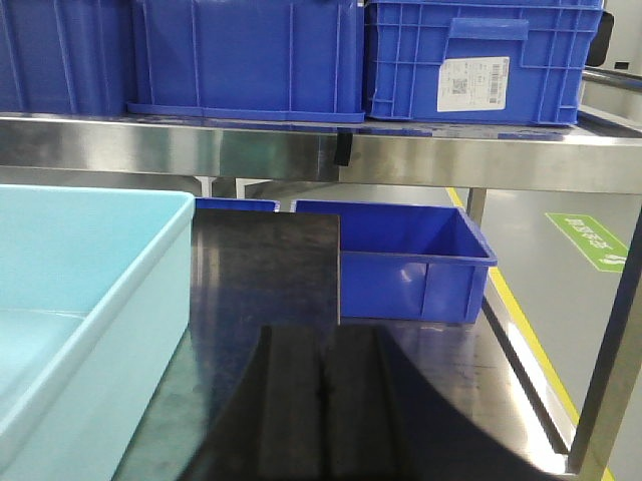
Operator: The spot at pixel (287, 138) is how far from the camera? Tell me briefly.
Robot: Around 22.6 inches.
Operator: Determine whether the steel rack post @ (612, 381) is positioned at a distance of less than 50 inches from the camera. (Y/N)
Robot: Y
Operator: distance camera the spot at pixel (249, 307)
Tell me briefly.
Robot: It's roughly 16.2 inches from the lens.
Operator: Is the spot at pixel (498, 90) in excess of 10 inches from the lens? (Y/N)
Robot: Y
Operator: If I'm looking through this camera, how far away is the spot at pixel (417, 274)? Tell me briefly.
Robot: The spot at pixel (417, 274) sits about 44.2 inches away.
